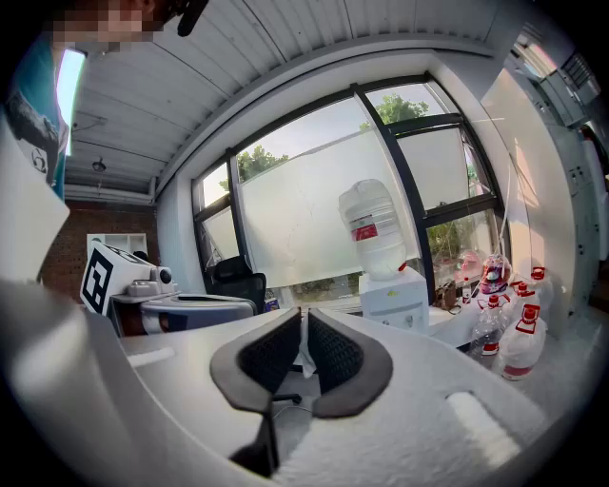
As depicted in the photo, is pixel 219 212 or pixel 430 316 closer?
pixel 430 316

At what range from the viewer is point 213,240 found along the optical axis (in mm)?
1924

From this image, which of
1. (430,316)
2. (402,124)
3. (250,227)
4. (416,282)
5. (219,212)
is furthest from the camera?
(219,212)

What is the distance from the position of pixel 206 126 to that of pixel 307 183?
4.744ft

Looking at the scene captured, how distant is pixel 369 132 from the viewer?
1.070 m

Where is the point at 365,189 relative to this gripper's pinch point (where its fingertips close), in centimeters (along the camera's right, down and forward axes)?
(27.6, -28.0, 47.7)

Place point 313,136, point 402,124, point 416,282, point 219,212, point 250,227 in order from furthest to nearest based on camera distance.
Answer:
point 219,212 > point 250,227 > point 313,136 > point 402,124 > point 416,282

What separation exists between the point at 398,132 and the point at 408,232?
33.61 inches

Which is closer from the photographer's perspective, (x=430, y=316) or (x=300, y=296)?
(x=430, y=316)

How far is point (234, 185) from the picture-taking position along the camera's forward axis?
5.125 ft

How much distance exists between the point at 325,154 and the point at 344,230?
2.437ft

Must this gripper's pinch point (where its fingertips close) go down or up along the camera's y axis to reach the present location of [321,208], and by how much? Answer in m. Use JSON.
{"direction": "up", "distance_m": 0.349}

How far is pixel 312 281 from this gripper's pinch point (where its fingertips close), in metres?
1.302

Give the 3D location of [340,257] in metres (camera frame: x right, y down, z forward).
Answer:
(0.313, 0.140, 1.237)

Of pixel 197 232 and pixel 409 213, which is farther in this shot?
pixel 197 232

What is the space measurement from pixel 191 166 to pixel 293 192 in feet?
5.469

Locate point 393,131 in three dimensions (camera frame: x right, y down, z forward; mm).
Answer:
(748, -924, 922)

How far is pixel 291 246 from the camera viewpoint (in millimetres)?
1405

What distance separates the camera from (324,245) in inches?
50.50

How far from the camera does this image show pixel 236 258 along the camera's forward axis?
1084 millimetres

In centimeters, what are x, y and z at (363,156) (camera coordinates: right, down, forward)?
(51.6, -75.2, 111.4)

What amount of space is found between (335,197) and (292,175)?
0.497 meters

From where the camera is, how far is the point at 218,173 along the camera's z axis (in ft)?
5.872

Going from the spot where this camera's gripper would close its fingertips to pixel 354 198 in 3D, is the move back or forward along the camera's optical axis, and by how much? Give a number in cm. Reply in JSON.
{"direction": "forward", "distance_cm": 50.1}

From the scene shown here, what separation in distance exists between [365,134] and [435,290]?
144.9 cm

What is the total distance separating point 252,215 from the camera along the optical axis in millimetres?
1564

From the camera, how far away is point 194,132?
1.328 meters
